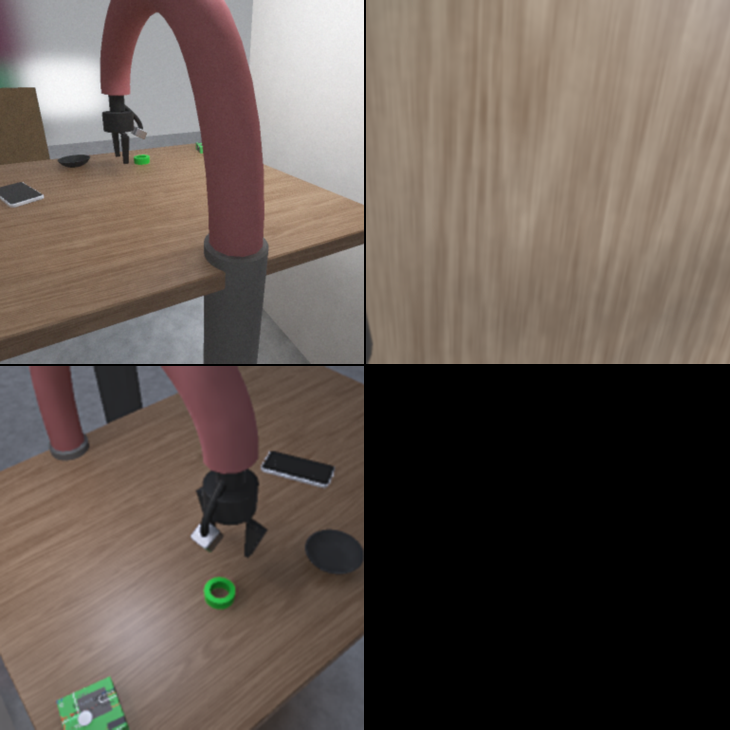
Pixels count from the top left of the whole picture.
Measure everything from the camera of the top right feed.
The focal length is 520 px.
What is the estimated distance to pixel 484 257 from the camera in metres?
0.110

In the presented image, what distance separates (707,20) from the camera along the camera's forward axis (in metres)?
0.086

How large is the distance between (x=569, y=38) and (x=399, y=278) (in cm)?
6.3

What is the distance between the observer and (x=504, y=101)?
0.094m

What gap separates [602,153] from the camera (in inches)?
3.85

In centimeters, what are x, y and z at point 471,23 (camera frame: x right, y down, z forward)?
(-1.3, -2.6, 8.7)

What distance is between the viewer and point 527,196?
0.103m

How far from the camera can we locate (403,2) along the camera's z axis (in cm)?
8.6

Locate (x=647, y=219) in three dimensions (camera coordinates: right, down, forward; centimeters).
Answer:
(2.0, 0.8, 10.4)

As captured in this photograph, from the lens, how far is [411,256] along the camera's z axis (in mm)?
111

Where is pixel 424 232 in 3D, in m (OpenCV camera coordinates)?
(-0.026, 0.010, 0.108)

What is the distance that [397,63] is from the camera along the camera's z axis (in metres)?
0.091

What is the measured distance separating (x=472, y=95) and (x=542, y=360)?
0.219ft

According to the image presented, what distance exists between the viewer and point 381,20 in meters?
0.087
